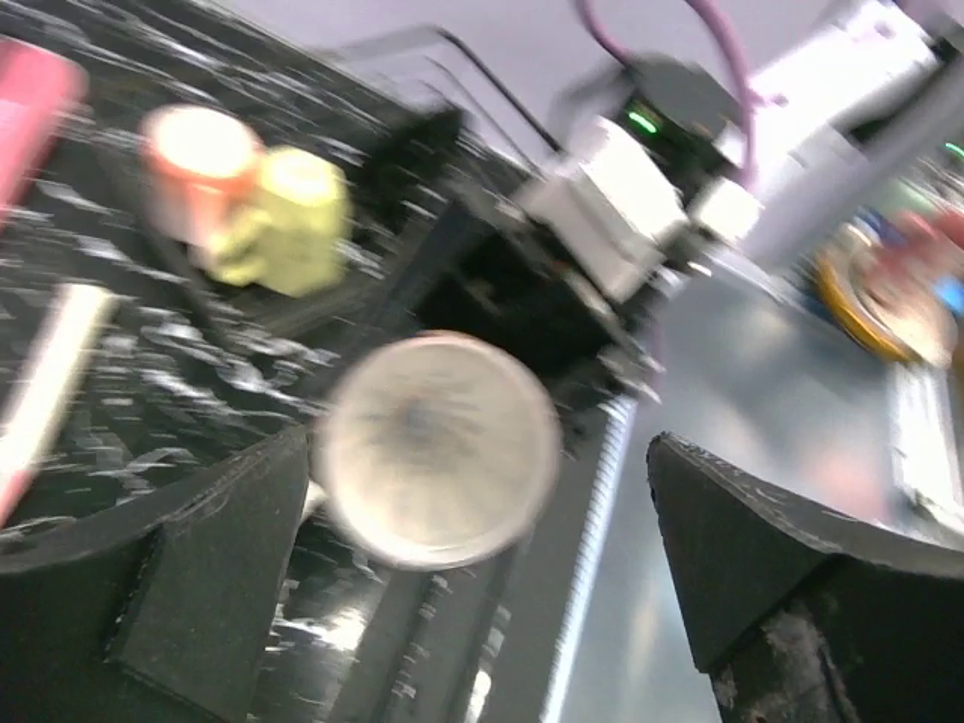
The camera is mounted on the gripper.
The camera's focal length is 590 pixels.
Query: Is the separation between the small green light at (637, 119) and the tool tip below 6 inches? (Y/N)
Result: N
